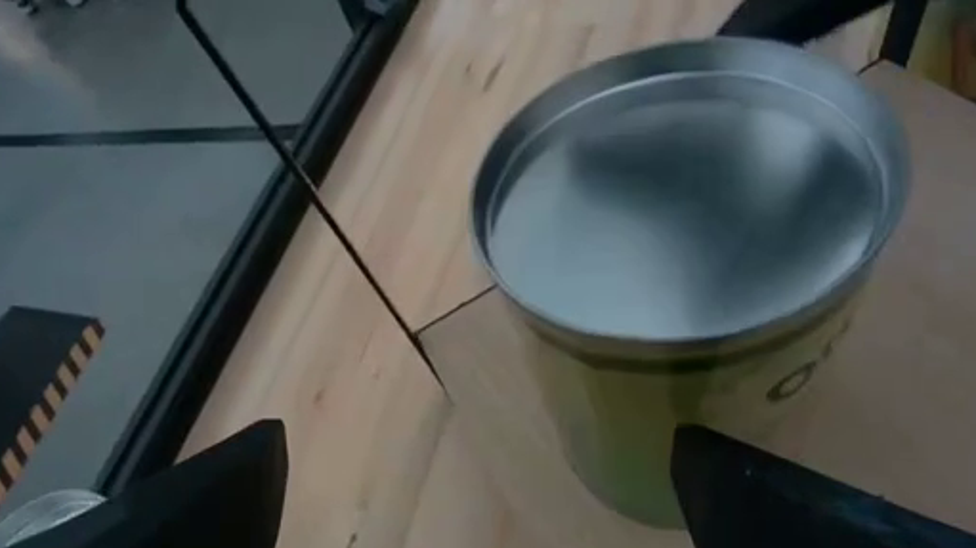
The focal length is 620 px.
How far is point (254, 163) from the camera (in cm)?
201.5
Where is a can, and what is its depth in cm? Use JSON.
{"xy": [690, 191], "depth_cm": 10.8}
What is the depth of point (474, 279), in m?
0.29
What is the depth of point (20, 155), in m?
2.63
